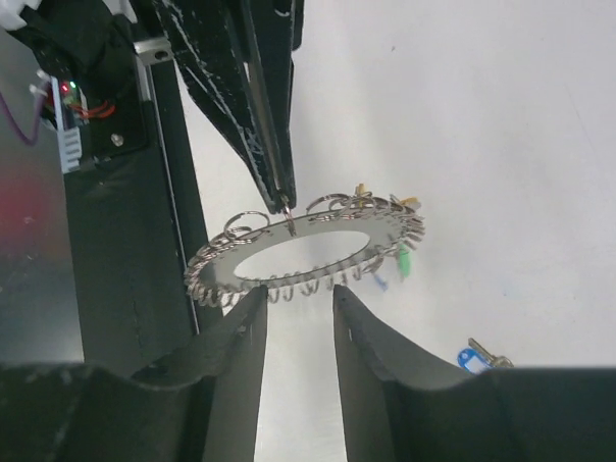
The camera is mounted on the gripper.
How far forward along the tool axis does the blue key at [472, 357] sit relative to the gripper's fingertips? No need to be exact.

93 millimeters

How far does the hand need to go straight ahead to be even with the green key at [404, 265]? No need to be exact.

181 millimeters

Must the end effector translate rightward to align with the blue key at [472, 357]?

Yes

